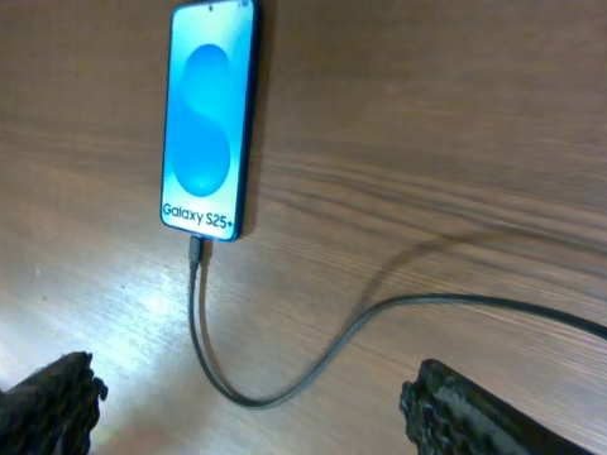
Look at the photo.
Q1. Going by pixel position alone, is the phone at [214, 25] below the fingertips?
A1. No.

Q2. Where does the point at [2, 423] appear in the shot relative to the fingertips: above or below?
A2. In the shot, the point at [2, 423] is below the fingertips.

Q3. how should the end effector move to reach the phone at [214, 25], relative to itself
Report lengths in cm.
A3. 3.0 cm left, 8.0 cm up and 23.1 cm forward, gripper frame.

